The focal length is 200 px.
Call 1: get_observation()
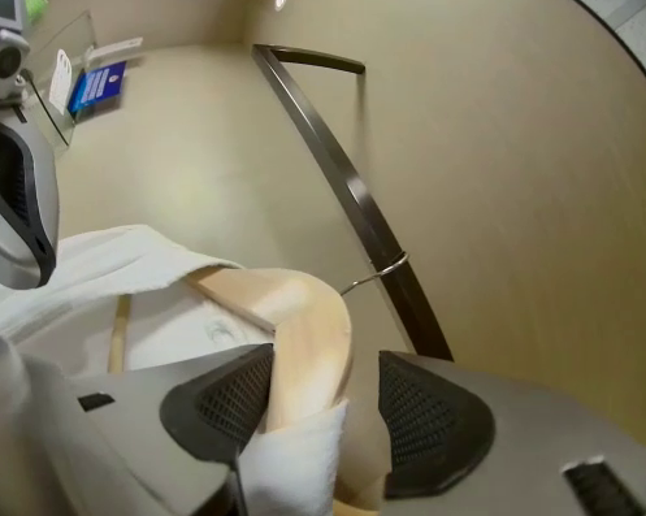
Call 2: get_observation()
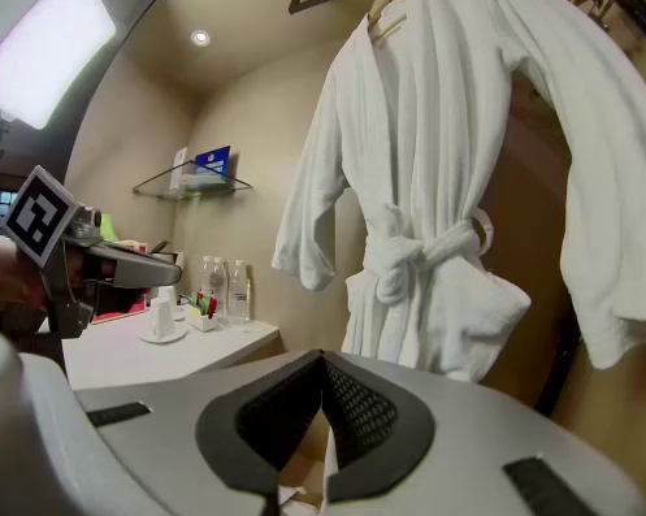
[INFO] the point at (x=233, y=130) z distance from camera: 0.739 metres.
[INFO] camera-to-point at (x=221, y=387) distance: 0.066 metres.
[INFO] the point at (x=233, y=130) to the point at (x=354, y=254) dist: 0.772 metres.
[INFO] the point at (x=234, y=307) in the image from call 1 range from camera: 0.113 metres.
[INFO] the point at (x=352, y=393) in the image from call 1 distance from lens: 0.362 metres.
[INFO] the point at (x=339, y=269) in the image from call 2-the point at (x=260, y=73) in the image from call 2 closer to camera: The point at (x=339, y=269) in the image from call 2.
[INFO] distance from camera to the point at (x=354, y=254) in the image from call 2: 0.534 metres.
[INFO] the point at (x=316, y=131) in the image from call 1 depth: 0.145 metres.
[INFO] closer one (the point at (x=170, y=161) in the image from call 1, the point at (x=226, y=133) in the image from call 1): The point at (x=170, y=161) in the image from call 1.
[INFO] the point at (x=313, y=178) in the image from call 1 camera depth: 0.478 metres.
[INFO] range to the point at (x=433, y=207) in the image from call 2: 0.195 metres.
